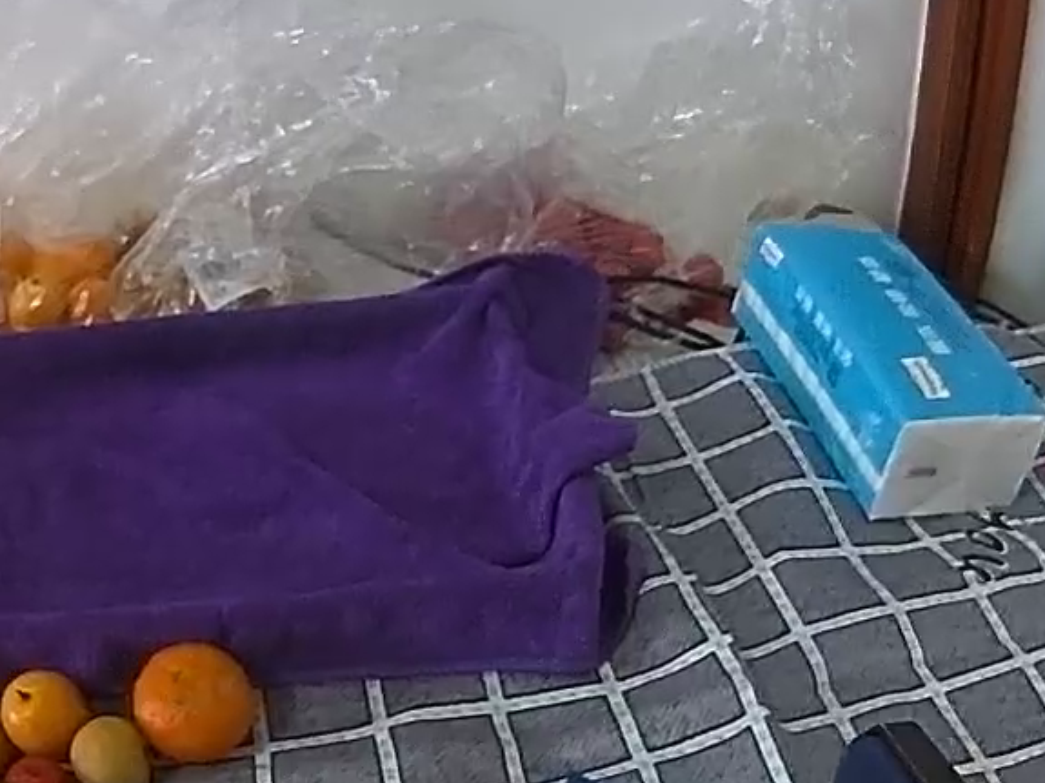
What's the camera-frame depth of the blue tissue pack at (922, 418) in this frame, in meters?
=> 0.411 m
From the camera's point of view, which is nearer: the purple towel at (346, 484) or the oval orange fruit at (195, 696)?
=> the oval orange fruit
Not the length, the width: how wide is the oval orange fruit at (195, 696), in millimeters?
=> 40 mm
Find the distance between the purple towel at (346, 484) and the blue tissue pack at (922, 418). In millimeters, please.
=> 241 mm
